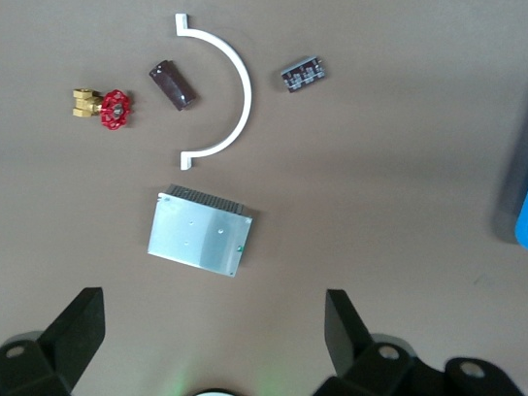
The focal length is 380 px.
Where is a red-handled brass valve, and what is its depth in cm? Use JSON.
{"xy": [113, 107], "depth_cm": 47.3}
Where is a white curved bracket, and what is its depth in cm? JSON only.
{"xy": [180, 17], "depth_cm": 44.6}
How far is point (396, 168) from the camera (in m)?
0.504
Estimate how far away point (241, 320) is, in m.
0.606
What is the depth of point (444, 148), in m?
0.490
